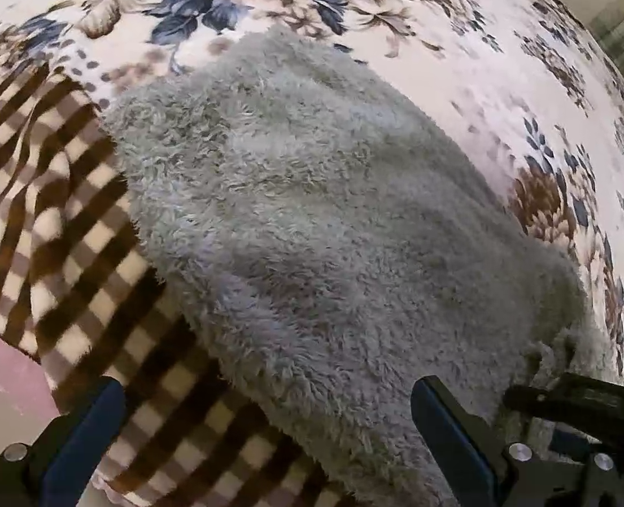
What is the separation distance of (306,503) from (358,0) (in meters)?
0.486

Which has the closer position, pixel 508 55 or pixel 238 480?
pixel 238 480

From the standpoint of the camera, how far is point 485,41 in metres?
0.416

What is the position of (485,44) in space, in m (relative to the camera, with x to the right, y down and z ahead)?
(0.277, -0.321, 0.412)

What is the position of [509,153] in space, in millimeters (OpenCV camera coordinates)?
(223, -114, 331)

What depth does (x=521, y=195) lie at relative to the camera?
12.54 inches

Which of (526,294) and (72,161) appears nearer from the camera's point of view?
(72,161)

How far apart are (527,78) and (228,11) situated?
1.514 feet

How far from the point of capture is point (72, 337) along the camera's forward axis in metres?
0.149

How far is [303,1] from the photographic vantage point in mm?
300

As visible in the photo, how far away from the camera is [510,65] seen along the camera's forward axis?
41.8 cm

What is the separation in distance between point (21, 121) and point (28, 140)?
0.043 metres

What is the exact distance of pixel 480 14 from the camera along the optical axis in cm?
45.8

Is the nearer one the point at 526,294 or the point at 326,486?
the point at 326,486

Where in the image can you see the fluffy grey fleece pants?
(321, 231)

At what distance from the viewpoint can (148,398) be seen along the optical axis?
0.162m

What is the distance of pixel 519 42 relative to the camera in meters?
0.479

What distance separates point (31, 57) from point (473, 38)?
1.798ft
